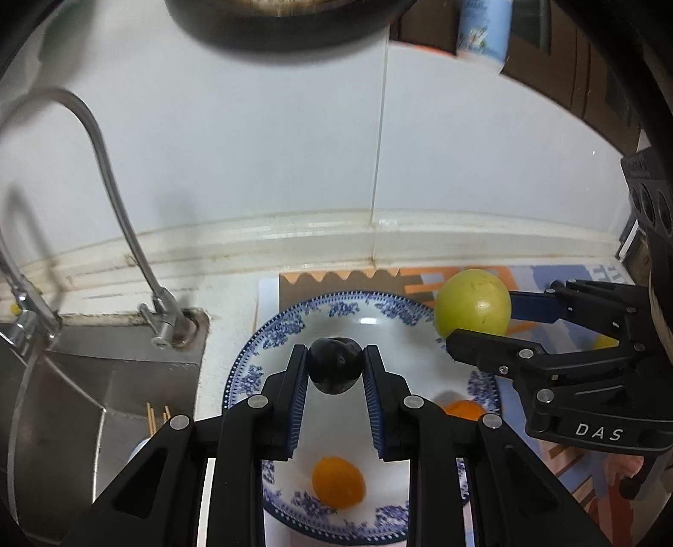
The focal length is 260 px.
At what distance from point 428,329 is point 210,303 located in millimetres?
225

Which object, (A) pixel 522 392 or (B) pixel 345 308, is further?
(B) pixel 345 308

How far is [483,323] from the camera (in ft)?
0.395

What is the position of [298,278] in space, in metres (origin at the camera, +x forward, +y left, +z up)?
(0.279, 0.041, -0.006)

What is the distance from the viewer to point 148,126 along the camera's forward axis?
18.0 cm

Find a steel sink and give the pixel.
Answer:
(73, 380)

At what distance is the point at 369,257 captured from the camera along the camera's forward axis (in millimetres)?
310

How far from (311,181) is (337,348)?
197 millimetres

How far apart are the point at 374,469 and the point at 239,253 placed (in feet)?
0.828

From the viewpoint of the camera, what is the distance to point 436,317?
0.465ft

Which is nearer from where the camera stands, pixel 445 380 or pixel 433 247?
pixel 445 380

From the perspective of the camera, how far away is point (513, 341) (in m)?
0.099

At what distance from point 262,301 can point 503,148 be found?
33.1 centimetres

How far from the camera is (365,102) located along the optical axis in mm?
207

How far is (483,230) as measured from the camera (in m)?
0.310

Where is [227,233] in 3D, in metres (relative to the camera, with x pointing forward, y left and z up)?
(0.275, 0.122, 0.046)

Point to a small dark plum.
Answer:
(336, 366)

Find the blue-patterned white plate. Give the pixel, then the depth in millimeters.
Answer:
[274,333], 220 millimeters

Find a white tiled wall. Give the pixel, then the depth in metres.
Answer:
(295, 145), 0.229 metres

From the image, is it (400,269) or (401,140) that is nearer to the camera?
(401,140)

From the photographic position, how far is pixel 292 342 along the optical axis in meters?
0.218
